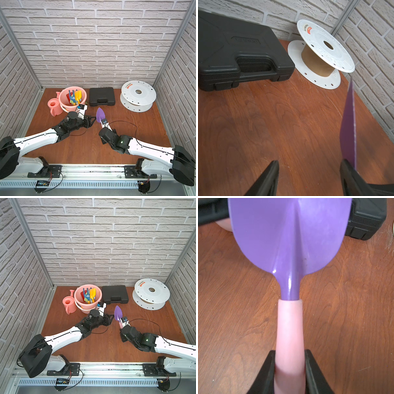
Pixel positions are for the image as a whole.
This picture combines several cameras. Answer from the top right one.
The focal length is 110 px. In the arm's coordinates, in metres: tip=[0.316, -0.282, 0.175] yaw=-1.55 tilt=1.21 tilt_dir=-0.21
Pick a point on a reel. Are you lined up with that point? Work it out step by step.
Reel: pixel (316, 42)
Spot straight below the gripper: (263, 180)
Offset right in the image ~ 0.066 m
Offset up in the image ~ 0.401 m
Image right, in the arm's axes = (cos(yaw), sin(yaw)) = (cos(-1.55), sin(-1.55)) = (0.021, -1.000)
Image up, in the arm's axes = (-sin(yaw), cos(yaw)) = (1.000, 0.021)
Move = offset right * image right + offset up * image up = 0.066 * (0.021, -1.000) + 0.401 * (1.000, 0.021) = (0.402, -0.058) m
New position = tip + move = (0.316, -0.282) + (0.402, -0.058) = (0.718, -0.340) m
Length of the move = sqrt(0.402**2 + (-0.058)**2) = 0.406 m
Lined up (within 0.02 m)? 0.406 >= 0.02, so no
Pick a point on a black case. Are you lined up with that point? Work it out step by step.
Black case: pixel (223, 51)
Spot straight below the gripper: (263, 180)
Offset right in the image ~ -0.152 m
Offset up in the image ~ 0.206 m
Image right, in the arm's axes = (cos(yaw), sin(yaw)) = (cos(-1.55), sin(-1.55)) = (0.021, -1.000)
Image up, in the arm's axes = (-sin(yaw), cos(yaw)) = (1.000, 0.021)
Move = offset right * image right + offset up * image up = -0.152 * (0.021, -1.000) + 0.206 * (1.000, 0.021) = (0.203, 0.156) m
New position = tip + move = (0.316, -0.282) + (0.203, 0.156) = (0.519, -0.126) m
Length of the move = sqrt(0.203**2 + 0.156**2) = 0.256 m
Lined up (within 0.02 m)? 0.256 >= 0.02, so no
